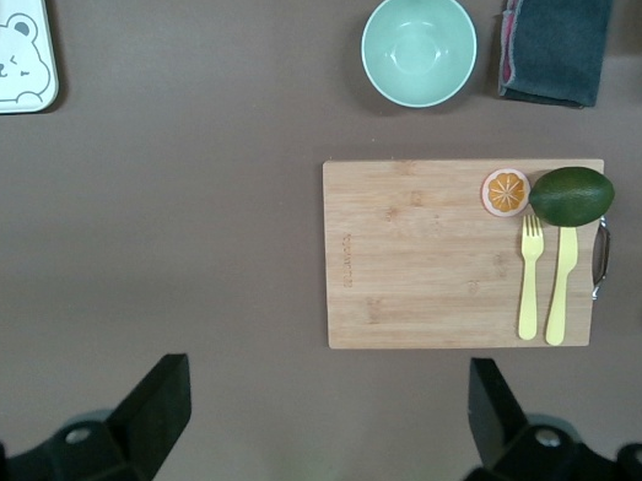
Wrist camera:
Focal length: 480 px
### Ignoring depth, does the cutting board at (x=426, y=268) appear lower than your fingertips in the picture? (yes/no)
no

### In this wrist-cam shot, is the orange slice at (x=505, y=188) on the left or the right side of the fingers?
right

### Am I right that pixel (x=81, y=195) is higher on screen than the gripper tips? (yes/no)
yes

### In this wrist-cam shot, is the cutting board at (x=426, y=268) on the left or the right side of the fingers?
right

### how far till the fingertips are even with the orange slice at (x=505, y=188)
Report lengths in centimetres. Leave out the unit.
39.3

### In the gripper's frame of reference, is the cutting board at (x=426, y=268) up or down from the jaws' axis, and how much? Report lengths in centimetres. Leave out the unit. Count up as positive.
-7.6

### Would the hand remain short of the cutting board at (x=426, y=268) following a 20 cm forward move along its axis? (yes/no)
yes

